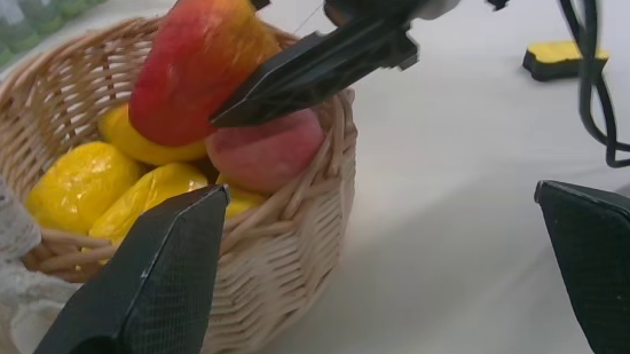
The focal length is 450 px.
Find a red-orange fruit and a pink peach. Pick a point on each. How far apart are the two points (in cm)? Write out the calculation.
Red-orange fruit: pixel (198, 63), depth ≈ 16.6 cm
Pink peach: pixel (273, 147), depth ≈ 19.8 cm
Difference in the image plane ≈ 3.8 cm
Depth difference = 19.8 − 16.6 = 3.2 cm
Total distance = √(difference in the image plane² + depth difference²) = √(3.8² + 3.2²) = 5.0 cm
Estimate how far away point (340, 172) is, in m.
0.191
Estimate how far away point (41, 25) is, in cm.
47.1
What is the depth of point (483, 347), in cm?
24.3
